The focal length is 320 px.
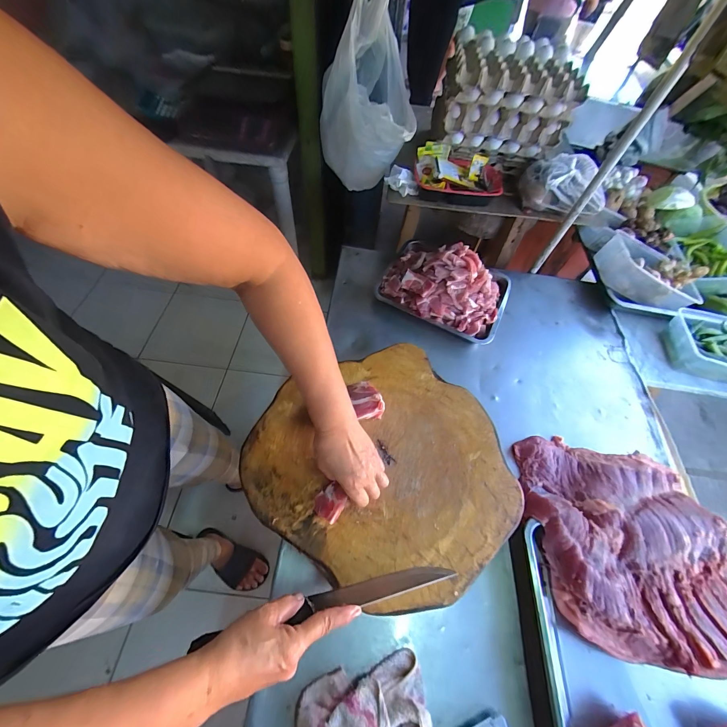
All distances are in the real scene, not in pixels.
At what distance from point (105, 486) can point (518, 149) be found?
103.8cm

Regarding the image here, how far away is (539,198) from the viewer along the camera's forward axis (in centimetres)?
77.1

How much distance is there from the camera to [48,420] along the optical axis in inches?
7.63

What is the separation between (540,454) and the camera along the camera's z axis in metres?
0.626

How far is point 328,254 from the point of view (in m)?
1.431

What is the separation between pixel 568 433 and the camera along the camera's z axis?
686mm

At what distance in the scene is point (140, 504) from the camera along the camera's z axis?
1.216ft

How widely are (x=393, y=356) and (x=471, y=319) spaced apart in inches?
9.62

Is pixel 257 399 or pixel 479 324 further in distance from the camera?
pixel 257 399

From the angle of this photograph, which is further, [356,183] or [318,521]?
[356,183]

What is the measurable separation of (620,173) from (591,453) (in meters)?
0.938

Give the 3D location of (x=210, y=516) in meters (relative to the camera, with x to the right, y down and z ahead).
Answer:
(-0.533, 0.533, 1.109)

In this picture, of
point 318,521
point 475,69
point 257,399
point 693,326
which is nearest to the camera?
point 318,521

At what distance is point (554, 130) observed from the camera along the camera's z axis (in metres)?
0.778

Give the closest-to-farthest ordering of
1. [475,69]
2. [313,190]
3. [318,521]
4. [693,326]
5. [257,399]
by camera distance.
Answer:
[318,521]
[475,69]
[693,326]
[313,190]
[257,399]

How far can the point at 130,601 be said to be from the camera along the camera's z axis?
487 mm

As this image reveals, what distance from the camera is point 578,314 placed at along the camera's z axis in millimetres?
844

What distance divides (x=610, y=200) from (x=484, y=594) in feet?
3.482

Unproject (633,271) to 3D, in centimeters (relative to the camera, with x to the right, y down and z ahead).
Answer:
(66.8, -22.7, 78.8)

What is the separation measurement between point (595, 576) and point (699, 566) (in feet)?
0.572

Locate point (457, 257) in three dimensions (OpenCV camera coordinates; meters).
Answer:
(0.214, -0.240, 0.726)

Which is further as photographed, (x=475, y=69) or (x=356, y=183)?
(x=356, y=183)

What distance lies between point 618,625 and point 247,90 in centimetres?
166.4
